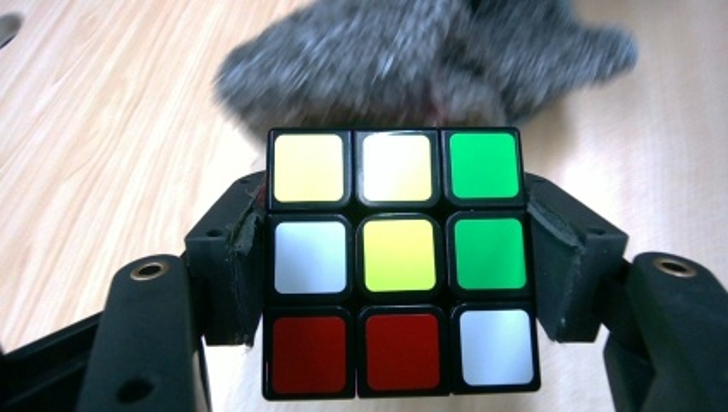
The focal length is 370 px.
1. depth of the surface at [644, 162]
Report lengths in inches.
about 6 inches
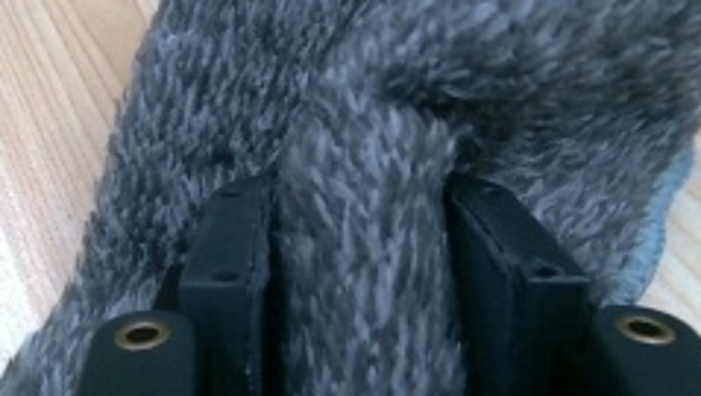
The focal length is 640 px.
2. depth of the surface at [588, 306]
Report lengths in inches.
about 3 inches
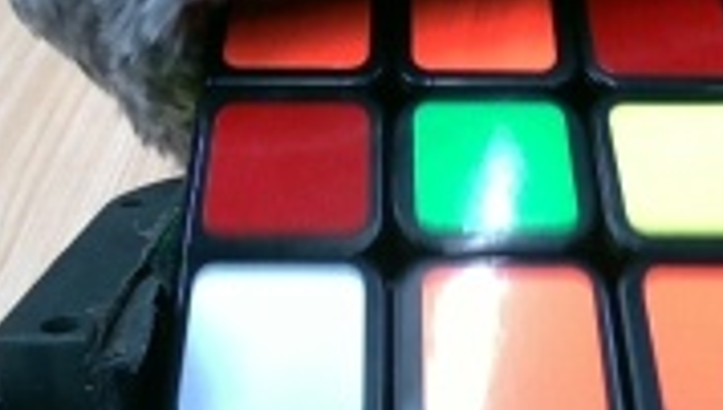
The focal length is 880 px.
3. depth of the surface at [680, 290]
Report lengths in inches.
about 3 inches
